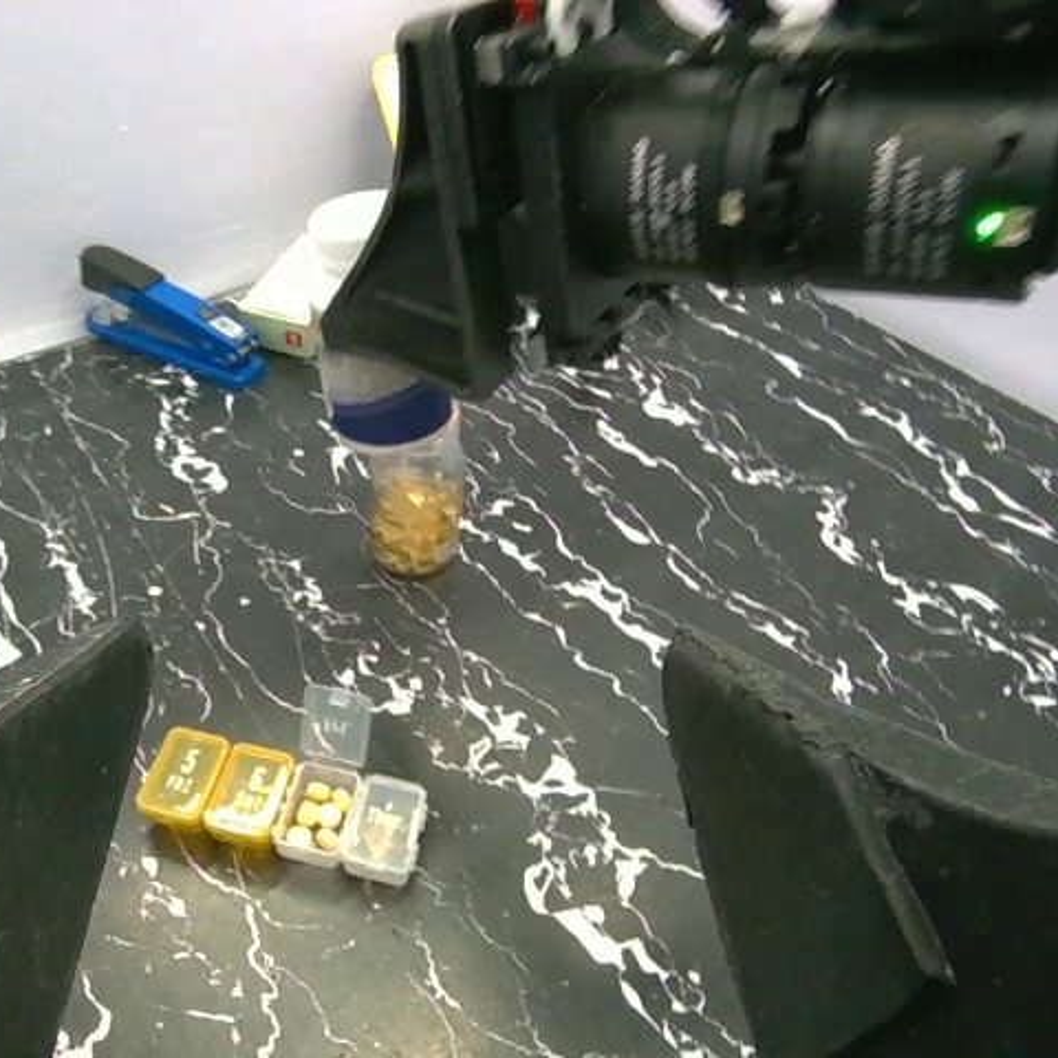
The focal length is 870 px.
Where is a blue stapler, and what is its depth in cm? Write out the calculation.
Pixel: (150, 318)
Endpoints: (82, 281), (264, 372)
Size in pixels = sqrt((264 - 82)^2 + (372 - 281)^2) = 203 px
Physical size: about 14.8 cm
Distance from the camera = focal length * physical size / size in pixels = 870 * 14.8 / 203 = 63.4 cm
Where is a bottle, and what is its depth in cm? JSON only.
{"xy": [391, 417], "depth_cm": 32.9}
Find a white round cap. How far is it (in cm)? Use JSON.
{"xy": [342, 225], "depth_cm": 29.6}
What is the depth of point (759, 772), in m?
0.106
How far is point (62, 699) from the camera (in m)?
0.115
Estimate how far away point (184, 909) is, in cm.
34.4
